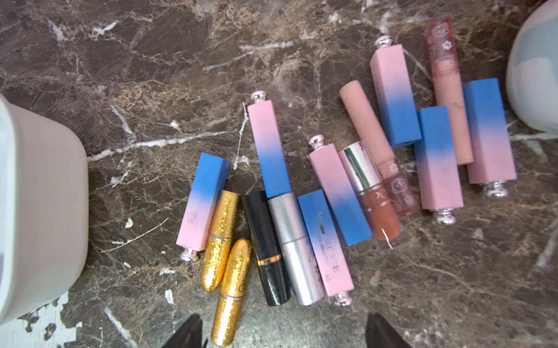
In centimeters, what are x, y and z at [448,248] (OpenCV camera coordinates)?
(12.9, 5.3, 17.4)

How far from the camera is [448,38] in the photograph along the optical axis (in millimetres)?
172

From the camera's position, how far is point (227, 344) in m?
0.172

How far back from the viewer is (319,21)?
20.3 centimetres

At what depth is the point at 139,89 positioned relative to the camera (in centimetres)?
21.6

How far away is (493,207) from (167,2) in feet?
1.066

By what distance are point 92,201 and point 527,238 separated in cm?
35.6

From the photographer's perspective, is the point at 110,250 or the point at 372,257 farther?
the point at 110,250

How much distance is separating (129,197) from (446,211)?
25.4 cm

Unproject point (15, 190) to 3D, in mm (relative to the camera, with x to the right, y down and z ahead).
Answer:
(-159, 9, 142)

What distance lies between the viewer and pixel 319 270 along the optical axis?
0.165 metres

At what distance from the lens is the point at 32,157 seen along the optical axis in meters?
0.154

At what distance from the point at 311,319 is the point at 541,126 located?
0.214 meters

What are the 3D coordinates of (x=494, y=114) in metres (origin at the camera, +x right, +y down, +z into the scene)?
(0.153, -0.039, 0.161)

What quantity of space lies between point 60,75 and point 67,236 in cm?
15.0

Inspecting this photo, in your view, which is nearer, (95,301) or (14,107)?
(14,107)

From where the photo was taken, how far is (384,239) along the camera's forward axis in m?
0.164

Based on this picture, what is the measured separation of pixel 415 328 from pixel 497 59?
20.9cm

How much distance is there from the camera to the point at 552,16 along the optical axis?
0.153m

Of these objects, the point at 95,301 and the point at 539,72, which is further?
the point at 95,301

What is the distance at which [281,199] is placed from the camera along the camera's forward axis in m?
0.170
